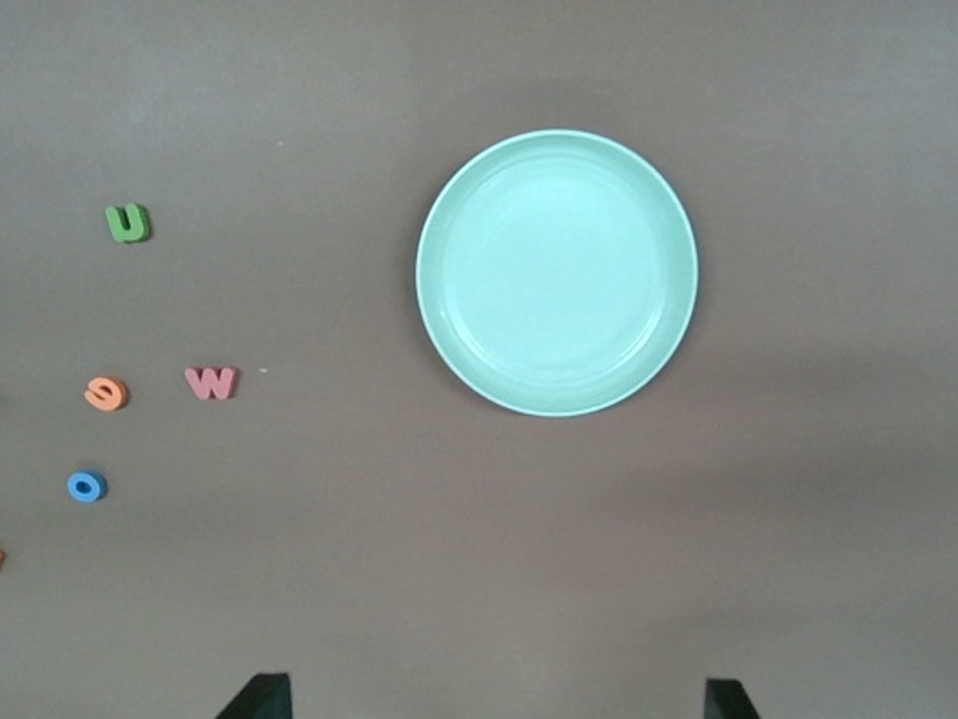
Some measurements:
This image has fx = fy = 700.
How wide should I open the fingers to get around the blue plate? Round it. Tell me briefly.
Answer:
Roughly 20 cm.
